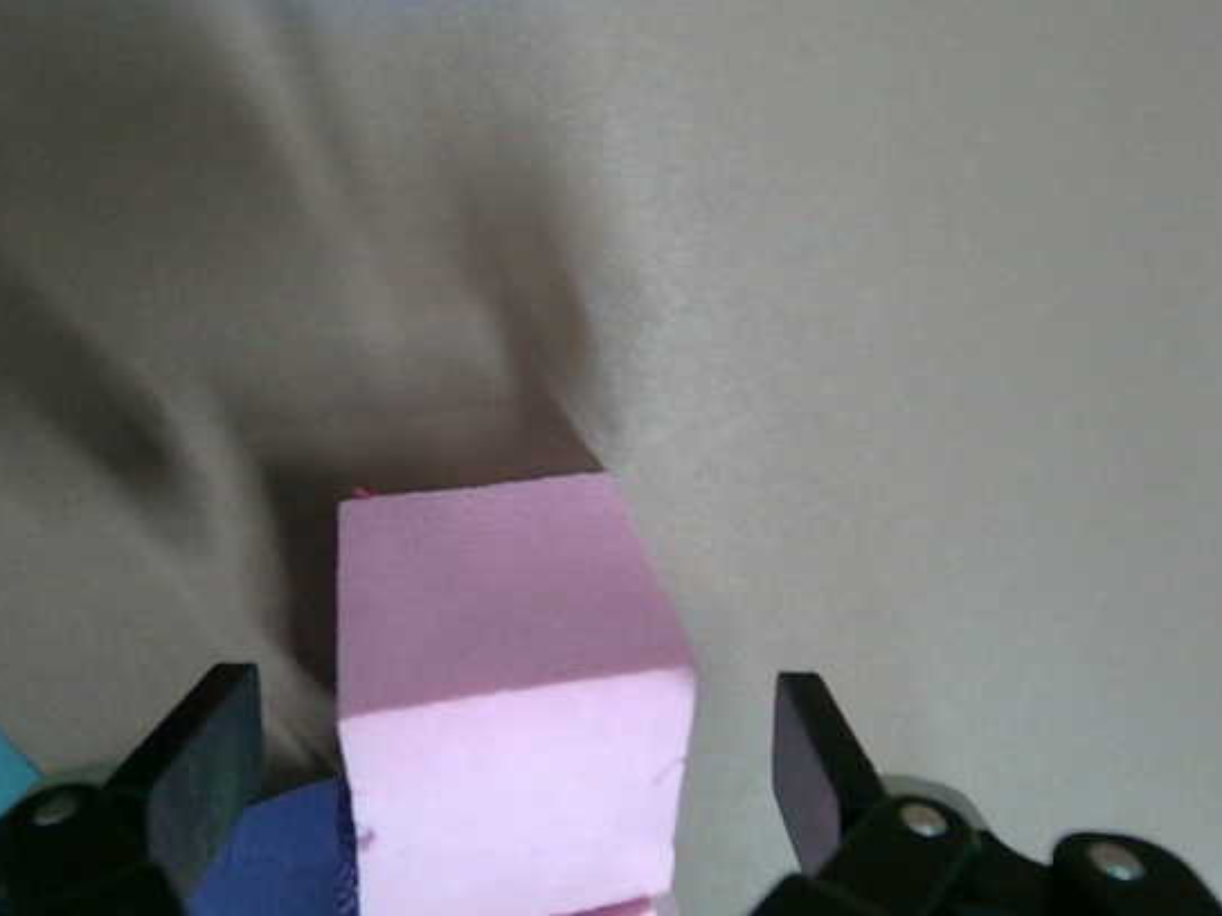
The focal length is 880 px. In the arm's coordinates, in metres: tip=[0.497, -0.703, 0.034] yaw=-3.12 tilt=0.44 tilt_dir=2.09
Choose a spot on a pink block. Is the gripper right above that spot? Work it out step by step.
Pink block: at (514, 658)
Spot straight below the gripper: (519, 715)
Offset right in the picture: about -0.002 m
Offset up in the picture: about 0.029 m
Picture right, in the arm's axes = (cos(yaw), sin(yaw)) = (cos(-3.12), sin(-3.12)) = (-1.000, -0.022)
Picture up, in the arm's axes = (-sin(yaw), cos(yaw)) = (0.022, -1.000)
Move = offset right * picture right + offset up * picture up = -0.002 * (-1.000, -0.022) + 0.029 * (0.022, -1.000) = (0.003, -0.029) m
New position = tip + move = (0.497, -0.703) + (0.003, -0.029) = (0.500, -0.732) m
Distance to move = sqrt(0.003^2 + (-0.029)^2) = 0.029 m
Lined up (within 0.02 m)? 0.029 >= 0.02, so no
